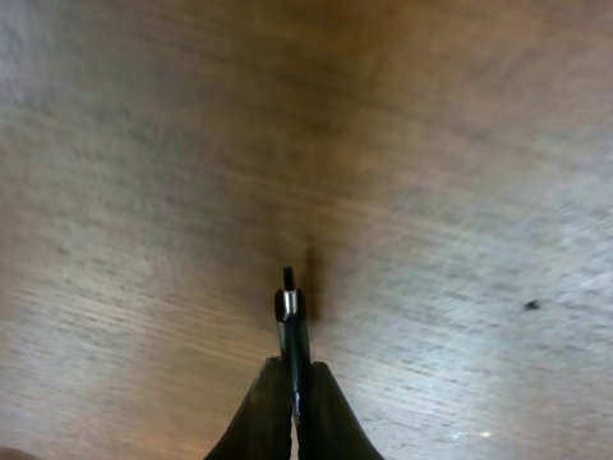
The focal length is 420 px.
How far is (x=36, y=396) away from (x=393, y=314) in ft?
0.451

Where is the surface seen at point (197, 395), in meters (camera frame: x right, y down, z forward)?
(-0.034, 0.051, 0.128)

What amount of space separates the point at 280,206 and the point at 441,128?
3.2cm

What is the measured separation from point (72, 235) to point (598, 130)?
104mm

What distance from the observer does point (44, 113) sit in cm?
7.6

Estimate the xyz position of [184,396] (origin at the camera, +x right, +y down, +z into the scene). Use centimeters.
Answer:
(-3.8, 5.3, 13.0)

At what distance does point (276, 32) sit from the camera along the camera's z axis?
0.061 meters

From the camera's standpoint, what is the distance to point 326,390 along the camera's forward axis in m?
0.075

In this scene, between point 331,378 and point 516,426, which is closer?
point 331,378

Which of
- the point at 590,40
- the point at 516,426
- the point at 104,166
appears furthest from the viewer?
the point at 516,426

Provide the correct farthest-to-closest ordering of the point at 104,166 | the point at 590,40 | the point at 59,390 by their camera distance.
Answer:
the point at 59,390
the point at 104,166
the point at 590,40

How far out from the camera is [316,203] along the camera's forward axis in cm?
7.8

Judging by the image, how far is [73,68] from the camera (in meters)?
0.070

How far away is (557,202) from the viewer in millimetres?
70

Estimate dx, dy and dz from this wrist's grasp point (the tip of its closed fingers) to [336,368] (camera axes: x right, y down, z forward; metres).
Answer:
(0.009, 0.001, 0.013)

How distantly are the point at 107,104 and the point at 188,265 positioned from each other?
0.124ft

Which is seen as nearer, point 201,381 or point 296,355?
point 296,355

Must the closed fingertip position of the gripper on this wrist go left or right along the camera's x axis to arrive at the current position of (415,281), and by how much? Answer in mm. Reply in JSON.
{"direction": "right", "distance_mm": 23}

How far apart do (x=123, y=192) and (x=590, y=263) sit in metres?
0.091

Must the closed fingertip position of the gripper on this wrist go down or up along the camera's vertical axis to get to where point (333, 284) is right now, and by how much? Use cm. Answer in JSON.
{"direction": "up", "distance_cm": 2.3}

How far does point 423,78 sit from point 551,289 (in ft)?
0.162

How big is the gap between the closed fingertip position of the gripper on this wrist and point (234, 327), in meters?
0.022

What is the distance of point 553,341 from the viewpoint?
0.089 meters

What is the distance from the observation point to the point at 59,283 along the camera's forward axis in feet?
0.348

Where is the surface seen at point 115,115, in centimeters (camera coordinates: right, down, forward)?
(-3.4, -2.1, 7.4)

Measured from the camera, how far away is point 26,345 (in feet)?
0.420

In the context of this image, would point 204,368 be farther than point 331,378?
Yes
